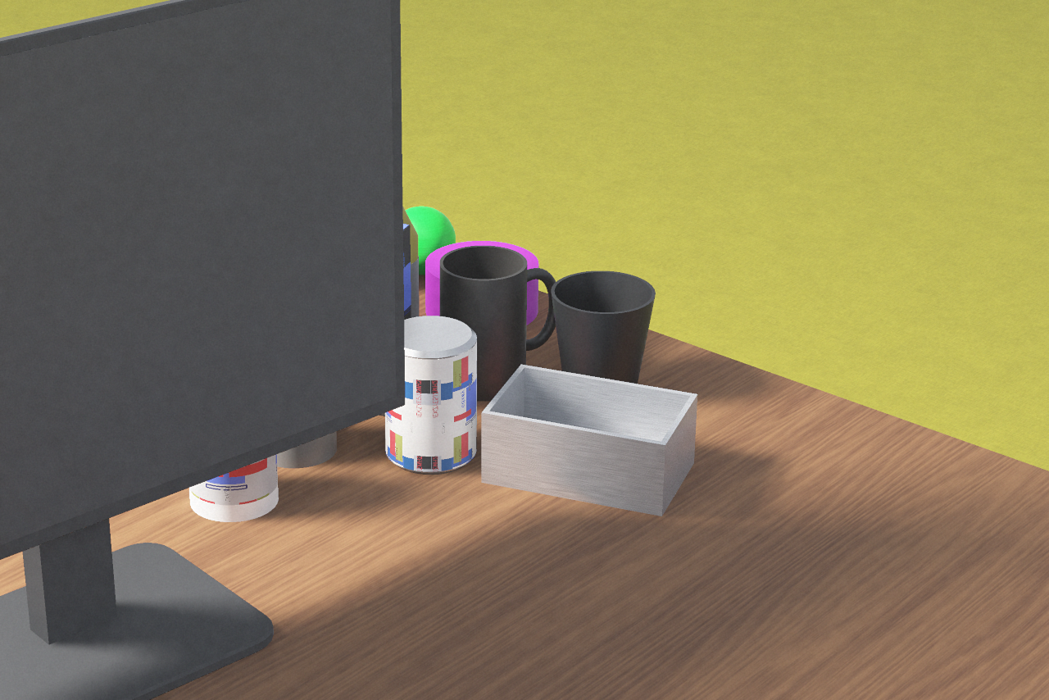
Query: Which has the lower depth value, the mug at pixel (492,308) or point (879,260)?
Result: mug at pixel (492,308)
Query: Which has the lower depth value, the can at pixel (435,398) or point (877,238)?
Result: can at pixel (435,398)
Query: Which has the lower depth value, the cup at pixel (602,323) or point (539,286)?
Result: cup at pixel (602,323)
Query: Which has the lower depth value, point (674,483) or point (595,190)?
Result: point (674,483)
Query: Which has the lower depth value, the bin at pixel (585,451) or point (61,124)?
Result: point (61,124)
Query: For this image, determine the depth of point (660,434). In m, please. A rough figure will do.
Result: 1.8
